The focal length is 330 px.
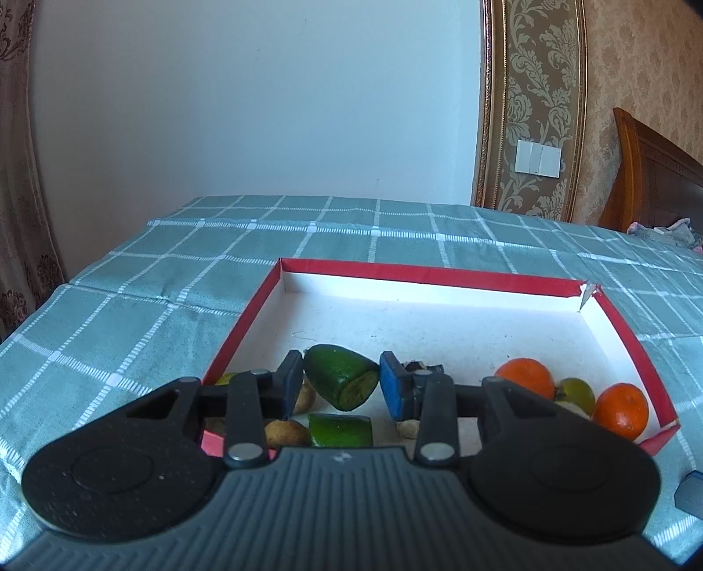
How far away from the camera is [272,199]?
60.5cm

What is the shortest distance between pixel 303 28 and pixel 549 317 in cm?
77.3

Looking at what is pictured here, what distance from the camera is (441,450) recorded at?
0.198ft

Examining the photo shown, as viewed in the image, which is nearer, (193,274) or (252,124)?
(193,274)

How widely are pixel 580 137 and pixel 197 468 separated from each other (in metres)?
1.120

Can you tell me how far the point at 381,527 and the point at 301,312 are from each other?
245mm

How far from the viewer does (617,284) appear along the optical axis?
13.43 inches

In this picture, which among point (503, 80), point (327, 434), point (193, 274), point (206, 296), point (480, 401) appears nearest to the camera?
point (480, 401)

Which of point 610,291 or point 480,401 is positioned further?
point 610,291

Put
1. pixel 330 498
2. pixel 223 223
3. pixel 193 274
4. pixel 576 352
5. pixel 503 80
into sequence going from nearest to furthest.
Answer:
1. pixel 330 498
2. pixel 576 352
3. pixel 193 274
4. pixel 223 223
5. pixel 503 80

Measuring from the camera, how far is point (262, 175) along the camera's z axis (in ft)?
2.520

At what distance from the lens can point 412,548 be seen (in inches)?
1.43

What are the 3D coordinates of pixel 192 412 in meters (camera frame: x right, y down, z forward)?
(-0.040, 0.036, 0.076)

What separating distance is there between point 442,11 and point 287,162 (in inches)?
22.68

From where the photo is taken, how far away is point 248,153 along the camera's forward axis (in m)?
0.740

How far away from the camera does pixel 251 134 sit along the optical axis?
71.9 cm

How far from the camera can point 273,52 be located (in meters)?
0.630

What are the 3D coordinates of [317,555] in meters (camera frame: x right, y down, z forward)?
(-0.003, 0.041, 0.035)

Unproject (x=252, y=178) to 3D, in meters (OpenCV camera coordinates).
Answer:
(-0.220, -0.248, 0.770)

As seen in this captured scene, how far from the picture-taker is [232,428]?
0.068 meters

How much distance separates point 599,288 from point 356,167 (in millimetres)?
640

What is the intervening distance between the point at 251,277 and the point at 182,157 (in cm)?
57.0

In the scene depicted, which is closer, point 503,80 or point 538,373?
point 538,373
